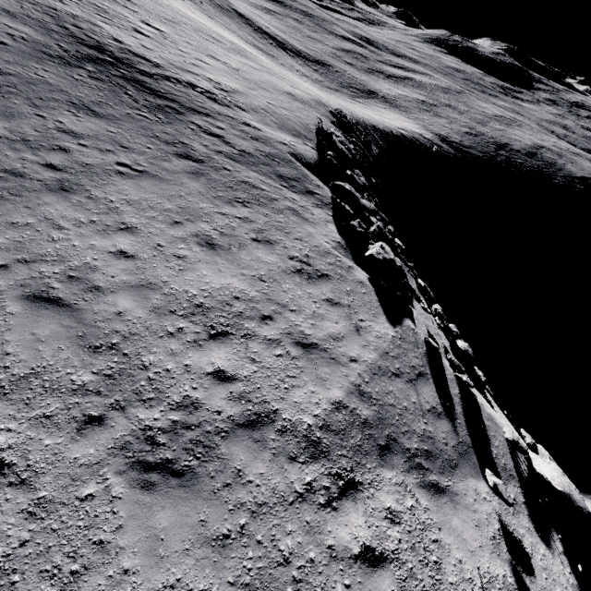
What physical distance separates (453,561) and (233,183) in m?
12.3

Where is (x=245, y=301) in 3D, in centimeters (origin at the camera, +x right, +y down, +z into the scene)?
(-133, 16, 782)

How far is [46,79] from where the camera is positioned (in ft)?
37.9

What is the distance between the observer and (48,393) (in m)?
5.09

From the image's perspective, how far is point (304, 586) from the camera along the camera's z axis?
447 centimetres

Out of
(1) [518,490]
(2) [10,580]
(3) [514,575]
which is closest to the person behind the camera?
(2) [10,580]

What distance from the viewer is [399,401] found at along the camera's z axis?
7652mm

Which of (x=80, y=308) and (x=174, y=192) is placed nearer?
(x=80, y=308)

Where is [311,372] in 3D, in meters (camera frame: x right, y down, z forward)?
(0.39, 1.84, 7.07)

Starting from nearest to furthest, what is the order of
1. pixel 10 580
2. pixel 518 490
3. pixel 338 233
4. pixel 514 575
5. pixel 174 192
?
pixel 10 580
pixel 514 575
pixel 518 490
pixel 174 192
pixel 338 233

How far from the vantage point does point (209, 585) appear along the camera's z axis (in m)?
4.18

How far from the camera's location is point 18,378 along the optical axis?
16.7ft

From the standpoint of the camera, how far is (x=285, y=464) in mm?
5488

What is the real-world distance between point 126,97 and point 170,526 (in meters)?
15.8

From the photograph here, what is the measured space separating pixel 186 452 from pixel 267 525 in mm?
1783

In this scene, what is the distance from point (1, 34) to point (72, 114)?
6.37 meters

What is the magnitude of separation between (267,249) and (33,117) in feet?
29.6

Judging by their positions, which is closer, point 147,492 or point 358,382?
point 147,492

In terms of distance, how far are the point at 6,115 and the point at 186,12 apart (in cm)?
3628

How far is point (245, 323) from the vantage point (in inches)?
291

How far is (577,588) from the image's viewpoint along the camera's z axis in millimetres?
6430

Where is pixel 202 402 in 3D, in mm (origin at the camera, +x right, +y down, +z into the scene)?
(-1812, 2082, 5770)

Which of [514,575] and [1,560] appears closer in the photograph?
[1,560]
